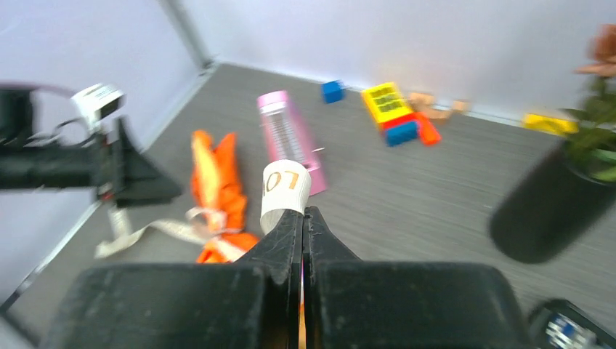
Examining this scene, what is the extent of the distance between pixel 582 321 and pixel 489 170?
0.844ft

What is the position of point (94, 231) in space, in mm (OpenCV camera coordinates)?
(-442, 114, 637)

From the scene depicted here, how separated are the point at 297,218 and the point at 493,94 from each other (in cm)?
60.3

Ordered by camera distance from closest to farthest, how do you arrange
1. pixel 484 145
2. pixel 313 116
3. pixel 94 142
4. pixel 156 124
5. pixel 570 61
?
pixel 94 142, pixel 570 61, pixel 484 145, pixel 313 116, pixel 156 124

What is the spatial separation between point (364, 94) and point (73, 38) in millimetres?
590

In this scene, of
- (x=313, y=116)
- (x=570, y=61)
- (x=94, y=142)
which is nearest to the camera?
(x=94, y=142)

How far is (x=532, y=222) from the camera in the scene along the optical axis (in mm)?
389

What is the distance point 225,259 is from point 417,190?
0.342 metres

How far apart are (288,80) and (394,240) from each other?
469 mm

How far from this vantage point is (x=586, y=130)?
277 millimetres

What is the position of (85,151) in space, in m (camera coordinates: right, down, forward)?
(-0.276, -0.030, 0.383)

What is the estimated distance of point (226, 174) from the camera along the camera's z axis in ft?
1.850

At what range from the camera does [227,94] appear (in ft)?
2.582

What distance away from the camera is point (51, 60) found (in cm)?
58.9

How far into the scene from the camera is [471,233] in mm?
498

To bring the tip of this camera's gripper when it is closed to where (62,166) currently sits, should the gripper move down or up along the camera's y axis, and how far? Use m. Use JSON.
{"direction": "up", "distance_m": 0.027}

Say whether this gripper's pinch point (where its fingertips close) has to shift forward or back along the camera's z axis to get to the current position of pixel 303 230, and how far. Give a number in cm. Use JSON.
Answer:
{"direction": "back", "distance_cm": 4.2}

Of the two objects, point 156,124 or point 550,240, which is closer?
point 550,240

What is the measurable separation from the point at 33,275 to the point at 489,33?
95.2 centimetres

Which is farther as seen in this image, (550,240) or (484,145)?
(484,145)

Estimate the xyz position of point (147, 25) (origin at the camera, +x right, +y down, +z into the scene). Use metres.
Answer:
(-0.384, -0.354, 0.736)

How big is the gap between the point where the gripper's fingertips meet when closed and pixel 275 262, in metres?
0.070

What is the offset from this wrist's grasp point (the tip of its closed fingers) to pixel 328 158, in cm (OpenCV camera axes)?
(4.1, -5.0, 47.7)

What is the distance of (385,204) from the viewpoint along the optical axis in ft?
1.810

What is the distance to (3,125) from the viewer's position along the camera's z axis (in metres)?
0.329

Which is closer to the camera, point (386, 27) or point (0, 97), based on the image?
point (0, 97)

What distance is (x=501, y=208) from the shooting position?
0.455m
